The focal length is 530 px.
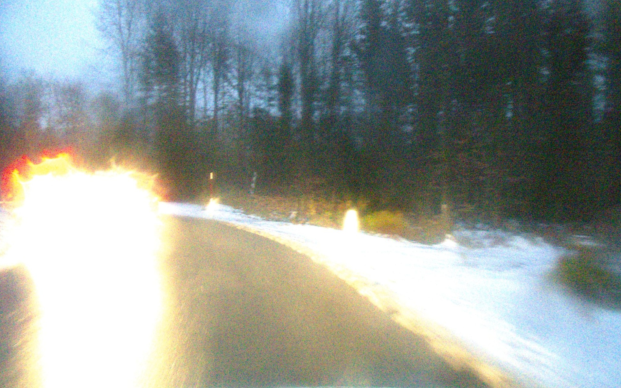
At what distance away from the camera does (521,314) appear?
8.23m

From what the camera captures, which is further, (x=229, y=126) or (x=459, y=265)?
(x=229, y=126)

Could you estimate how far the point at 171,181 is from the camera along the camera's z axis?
43355 millimetres

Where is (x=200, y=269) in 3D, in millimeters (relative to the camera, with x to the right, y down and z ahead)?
(-2202, 1445, 10598)

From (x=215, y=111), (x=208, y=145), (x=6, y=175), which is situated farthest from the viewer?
(x=215, y=111)

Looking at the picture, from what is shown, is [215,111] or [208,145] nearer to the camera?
[208,145]

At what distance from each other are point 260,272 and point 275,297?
7.51 feet

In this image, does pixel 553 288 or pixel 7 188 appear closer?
pixel 553 288

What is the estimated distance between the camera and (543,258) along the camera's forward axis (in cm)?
1701

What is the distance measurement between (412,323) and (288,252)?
716 centimetres

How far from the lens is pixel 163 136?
44.1 m

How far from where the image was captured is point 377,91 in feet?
91.8

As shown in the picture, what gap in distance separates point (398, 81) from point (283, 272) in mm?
20225

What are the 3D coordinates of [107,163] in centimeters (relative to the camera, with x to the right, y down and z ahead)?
(-2145, -304, 5593)

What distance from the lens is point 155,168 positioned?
44.6m

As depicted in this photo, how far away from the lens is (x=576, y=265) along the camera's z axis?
10312 millimetres

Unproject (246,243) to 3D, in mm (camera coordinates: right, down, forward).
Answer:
(-1837, 1354, 15261)

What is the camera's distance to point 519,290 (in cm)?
1032

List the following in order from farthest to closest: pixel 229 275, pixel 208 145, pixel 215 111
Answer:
pixel 215 111 → pixel 208 145 → pixel 229 275

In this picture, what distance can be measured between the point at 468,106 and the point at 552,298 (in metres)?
38.5

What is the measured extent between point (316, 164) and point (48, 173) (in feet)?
99.6

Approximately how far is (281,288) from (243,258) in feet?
11.7

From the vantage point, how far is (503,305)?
27.7ft
